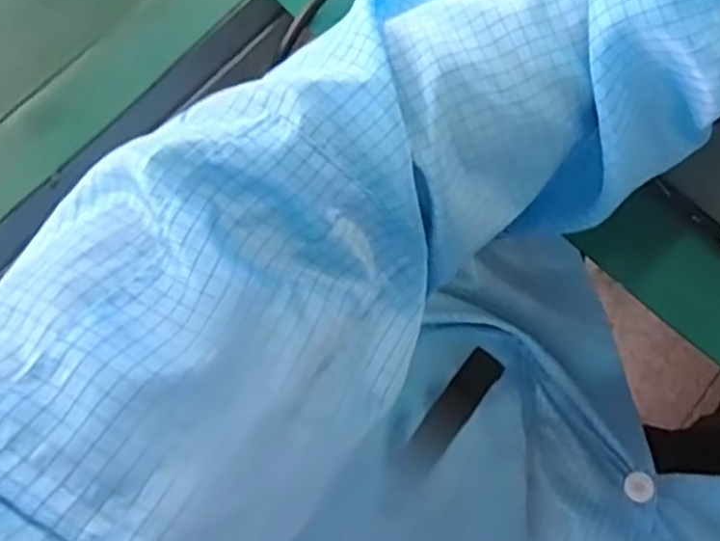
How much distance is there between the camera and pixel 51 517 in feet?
0.68

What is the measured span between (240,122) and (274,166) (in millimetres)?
19

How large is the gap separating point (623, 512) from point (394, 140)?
356 mm

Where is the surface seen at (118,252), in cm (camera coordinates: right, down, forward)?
(-6.6, -0.8, 24.3)

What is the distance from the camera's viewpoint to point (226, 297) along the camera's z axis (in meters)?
0.23

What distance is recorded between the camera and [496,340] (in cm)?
53.8

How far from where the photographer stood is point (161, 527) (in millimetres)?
213

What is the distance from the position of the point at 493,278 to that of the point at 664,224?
22.6cm

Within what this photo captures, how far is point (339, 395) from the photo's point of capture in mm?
263

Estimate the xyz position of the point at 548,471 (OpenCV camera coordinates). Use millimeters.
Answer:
(128, 129, 508)

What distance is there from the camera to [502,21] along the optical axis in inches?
9.14

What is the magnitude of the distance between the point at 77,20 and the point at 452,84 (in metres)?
0.26

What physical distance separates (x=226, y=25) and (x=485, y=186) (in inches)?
8.21

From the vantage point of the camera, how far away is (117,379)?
0.22 m

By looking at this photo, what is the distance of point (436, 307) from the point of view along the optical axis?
532mm

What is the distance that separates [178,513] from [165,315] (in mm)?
51

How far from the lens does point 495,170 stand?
25.8 cm

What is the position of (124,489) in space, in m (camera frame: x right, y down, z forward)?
(-0.053, 0.050, 0.214)
